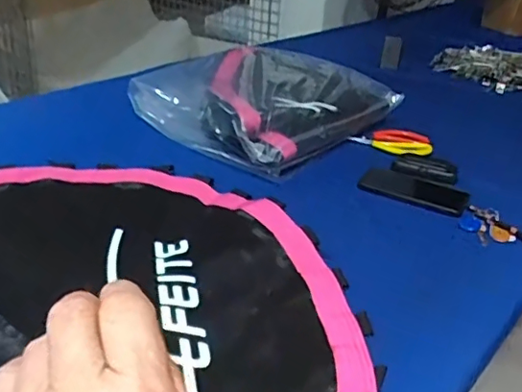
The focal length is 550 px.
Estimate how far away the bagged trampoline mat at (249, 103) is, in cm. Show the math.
Edge pixels: (129, 84), (402, 100)
Real span across the view ≈ 54.8 cm
Apparent span = √((402 - 129)² + (100 - 84)²) = 273 px
Depth = focal length · real span / apparent span = 550 · 54.8 / 273 = 110.4 cm
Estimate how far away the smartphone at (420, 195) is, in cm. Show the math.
Edge pixels: (363, 174), (468, 205)
Real span across the view ≈ 18.2 cm
Apparent span = √((468 - 363)² + (205 - 174)²) = 109 px
Depth = focal length · real span / apparent span = 550 · 18.2 / 109 = 91.8 cm
